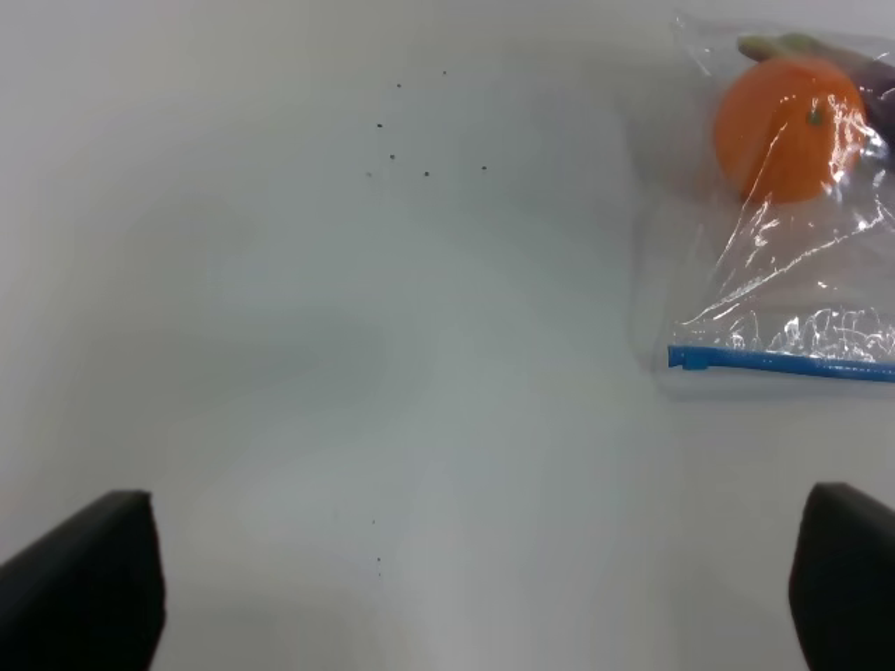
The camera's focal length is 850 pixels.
Q: Should the jaws be shifted right to match up with the orange located at 790,133? (Y/N)
A: Y
Q: Which side would I find the bag located at 788,292 on relative to my fingers, left or right? Use a full sentence.
A: Aligning the TCP with the bag located at 788,292 requires a shift to the right.
Q: Tell me how much farther the gripper must advance to line up with the bag located at 788,292. (in centimeters) Use a full sentence.
A: Measured along the approach axis, the fingertips are short of the bag located at 788,292 by 34.9 cm.
